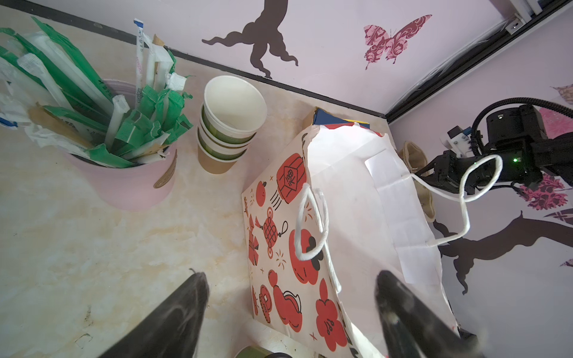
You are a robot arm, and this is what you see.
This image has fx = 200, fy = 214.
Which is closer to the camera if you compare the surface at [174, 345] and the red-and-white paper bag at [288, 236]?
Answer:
surface at [174, 345]
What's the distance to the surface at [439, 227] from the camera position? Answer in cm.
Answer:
69.6
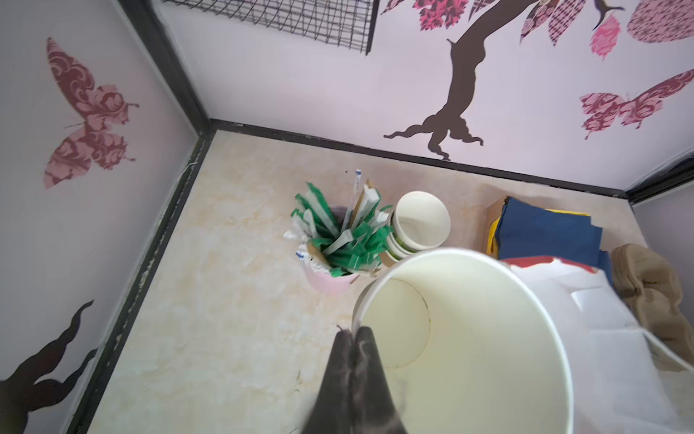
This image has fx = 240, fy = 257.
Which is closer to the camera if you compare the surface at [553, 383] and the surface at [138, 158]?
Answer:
surface at [553, 383]
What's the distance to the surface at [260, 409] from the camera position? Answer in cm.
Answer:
38.3
